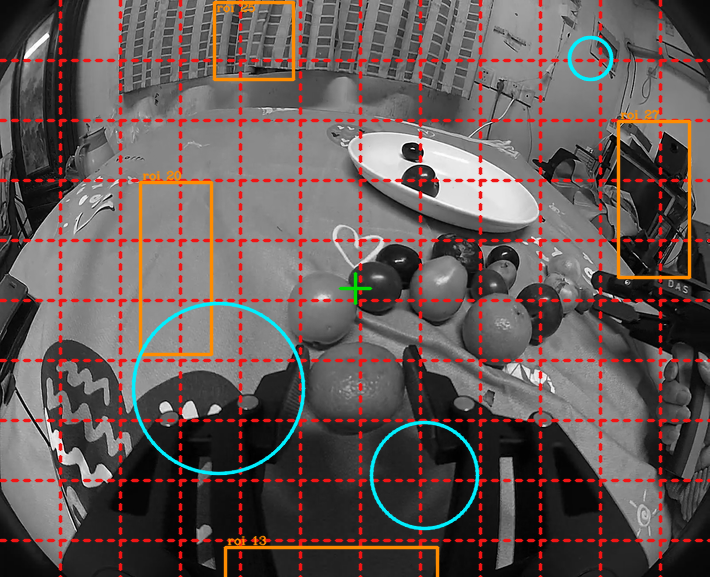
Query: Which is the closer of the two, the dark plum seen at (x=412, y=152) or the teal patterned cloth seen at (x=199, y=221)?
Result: The teal patterned cloth sits closer.
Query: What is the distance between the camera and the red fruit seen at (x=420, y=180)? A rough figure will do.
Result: 25 cm or so.
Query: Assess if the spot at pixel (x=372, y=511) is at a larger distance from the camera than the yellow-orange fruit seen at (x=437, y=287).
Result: no
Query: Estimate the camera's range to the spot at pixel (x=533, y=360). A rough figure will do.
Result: About 16 cm.
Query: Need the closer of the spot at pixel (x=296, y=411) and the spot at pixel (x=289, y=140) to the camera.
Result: I'd say the spot at pixel (x=296, y=411).
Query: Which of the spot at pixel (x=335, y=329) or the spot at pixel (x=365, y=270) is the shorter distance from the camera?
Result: The spot at pixel (x=335, y=329) is closer.
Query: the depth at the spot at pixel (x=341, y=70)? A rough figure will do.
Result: The depth is 79 cm.
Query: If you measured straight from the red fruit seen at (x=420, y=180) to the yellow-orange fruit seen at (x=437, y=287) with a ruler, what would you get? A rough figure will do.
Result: About 14 cm, straight-line.
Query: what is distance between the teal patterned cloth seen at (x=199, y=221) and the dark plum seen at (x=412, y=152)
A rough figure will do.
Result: They're about 30 cm apart.
